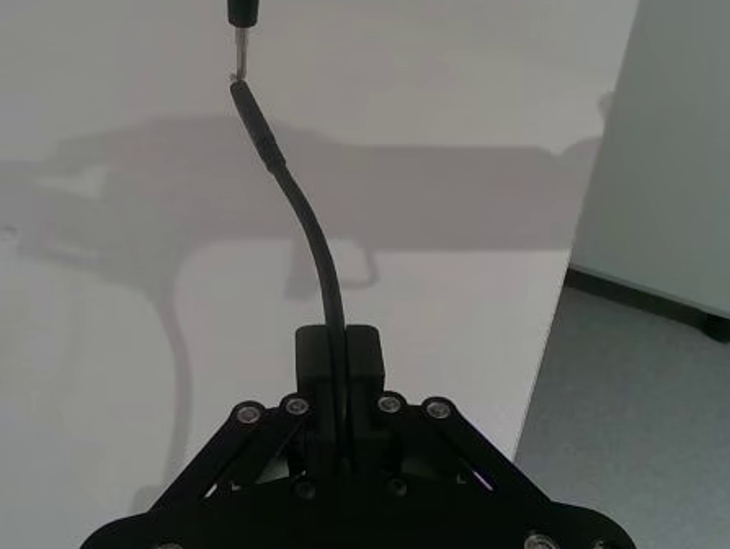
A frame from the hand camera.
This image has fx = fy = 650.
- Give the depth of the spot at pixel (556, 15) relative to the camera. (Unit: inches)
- 16.2 in, roughly.
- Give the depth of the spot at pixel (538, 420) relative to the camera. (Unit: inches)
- 48.9 in, roughly.
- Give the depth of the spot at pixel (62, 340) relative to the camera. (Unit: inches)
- 9.8 in, roughly.
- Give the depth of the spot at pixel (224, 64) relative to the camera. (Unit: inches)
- 13.8 in, roughly.
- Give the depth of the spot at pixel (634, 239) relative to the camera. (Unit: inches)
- 48.3 in, roughly.
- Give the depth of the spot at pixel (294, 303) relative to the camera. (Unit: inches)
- 10.8 in, roughly.
